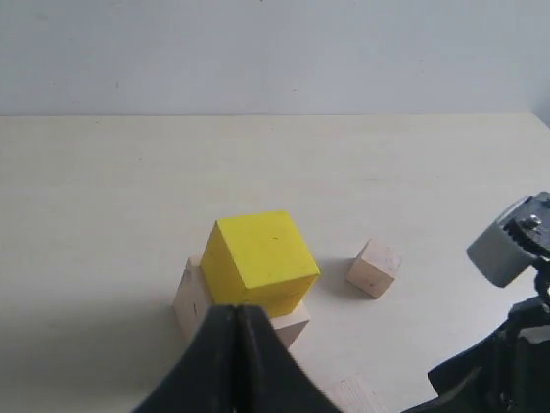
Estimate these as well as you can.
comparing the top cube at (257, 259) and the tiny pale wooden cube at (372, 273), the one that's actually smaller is the tiny pale wooden cube.
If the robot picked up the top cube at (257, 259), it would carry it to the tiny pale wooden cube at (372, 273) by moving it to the right in the frame.
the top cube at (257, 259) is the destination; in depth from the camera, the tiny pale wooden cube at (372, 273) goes closer
